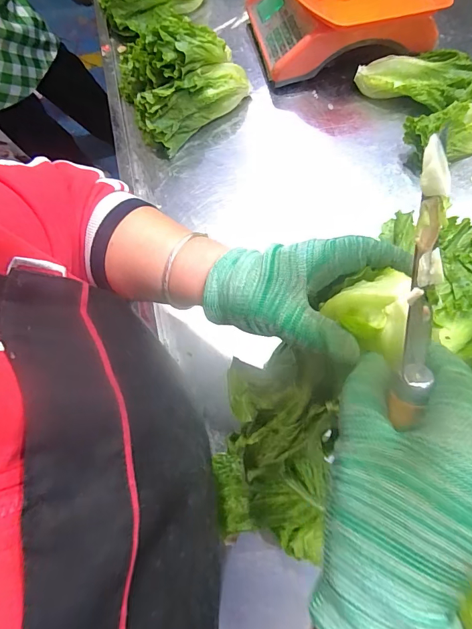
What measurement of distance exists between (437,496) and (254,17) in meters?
0.778

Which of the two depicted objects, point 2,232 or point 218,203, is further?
point 218,203

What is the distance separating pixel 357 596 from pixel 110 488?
0.118 m

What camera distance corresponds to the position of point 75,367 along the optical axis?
0.741ft

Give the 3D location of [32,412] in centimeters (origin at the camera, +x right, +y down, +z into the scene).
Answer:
(-9.2, 4.0, 20.0)

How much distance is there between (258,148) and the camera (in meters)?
0.565

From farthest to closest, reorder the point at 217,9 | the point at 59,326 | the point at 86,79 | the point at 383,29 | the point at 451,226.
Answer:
the point at 86,79 > the point at 217,9 > the point at 383,29 > the point at 451,226 > the point at 59,326

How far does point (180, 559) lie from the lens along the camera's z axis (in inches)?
9.68

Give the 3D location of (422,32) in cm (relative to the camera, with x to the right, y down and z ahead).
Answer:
(31.6, -47.6, 52.5)

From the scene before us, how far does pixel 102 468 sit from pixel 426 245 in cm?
18.5

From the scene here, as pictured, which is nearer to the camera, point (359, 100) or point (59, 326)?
point (59, 326)

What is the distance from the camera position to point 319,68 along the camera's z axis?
568 mm

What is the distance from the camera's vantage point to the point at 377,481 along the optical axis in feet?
0.565

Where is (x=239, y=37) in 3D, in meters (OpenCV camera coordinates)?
(0.006, -0.548, 0.642)

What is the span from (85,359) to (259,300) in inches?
4.11

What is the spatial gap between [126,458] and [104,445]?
1.6cm

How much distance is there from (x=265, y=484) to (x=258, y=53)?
2.220 feet

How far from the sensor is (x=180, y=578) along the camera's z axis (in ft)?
0.800

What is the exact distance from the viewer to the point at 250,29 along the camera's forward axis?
636 millimetres

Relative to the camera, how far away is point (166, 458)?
24.9 cm

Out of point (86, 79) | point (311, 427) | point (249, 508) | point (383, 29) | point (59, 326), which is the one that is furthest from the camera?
point (86, 79)

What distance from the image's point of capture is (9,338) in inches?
8.19
